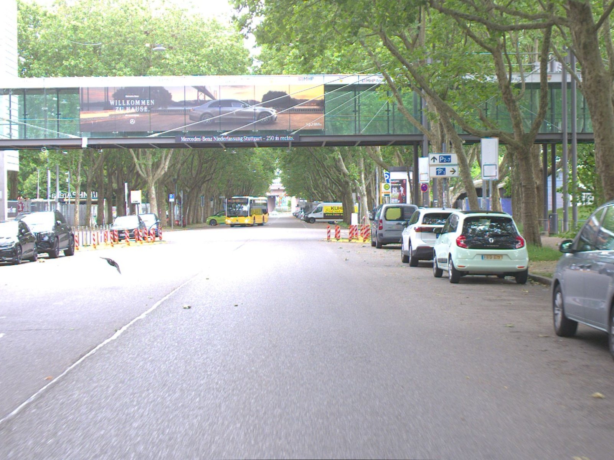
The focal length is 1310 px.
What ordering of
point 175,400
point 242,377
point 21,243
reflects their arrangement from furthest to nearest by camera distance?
point 21,243 → point 242,377 → point 175,400

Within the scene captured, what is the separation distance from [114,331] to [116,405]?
6247 mm

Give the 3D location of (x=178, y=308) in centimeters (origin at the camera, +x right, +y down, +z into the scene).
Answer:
(-194, 119, 1994)

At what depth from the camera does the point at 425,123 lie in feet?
189

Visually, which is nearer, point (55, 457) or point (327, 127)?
point (55, 457)

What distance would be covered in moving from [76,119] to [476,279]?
39002 mm

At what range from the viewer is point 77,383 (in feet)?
37.7

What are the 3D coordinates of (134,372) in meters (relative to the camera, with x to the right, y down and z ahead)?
(-1.60, 1.32, 12.24)

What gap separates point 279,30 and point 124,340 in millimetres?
26449

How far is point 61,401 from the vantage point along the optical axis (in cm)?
1045

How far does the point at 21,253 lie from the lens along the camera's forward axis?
41962 millimetres

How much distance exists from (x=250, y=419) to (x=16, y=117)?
185 ft

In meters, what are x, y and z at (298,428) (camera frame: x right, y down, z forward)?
(-0.06, 1.38, 9.22)

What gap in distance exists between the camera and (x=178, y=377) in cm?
1208

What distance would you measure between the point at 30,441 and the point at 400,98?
52.0 m

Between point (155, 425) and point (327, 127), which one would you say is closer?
point (155, 425)

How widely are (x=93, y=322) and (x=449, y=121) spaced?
32.3 metres

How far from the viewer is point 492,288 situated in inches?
1048

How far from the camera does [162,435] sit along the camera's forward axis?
8872 mm

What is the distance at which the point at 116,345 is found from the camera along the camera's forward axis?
1459 cm

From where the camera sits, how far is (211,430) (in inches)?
357

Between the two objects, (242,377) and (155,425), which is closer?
(155,425)

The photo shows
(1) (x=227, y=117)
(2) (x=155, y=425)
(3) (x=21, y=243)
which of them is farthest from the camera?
(1) (x=227, y=117)
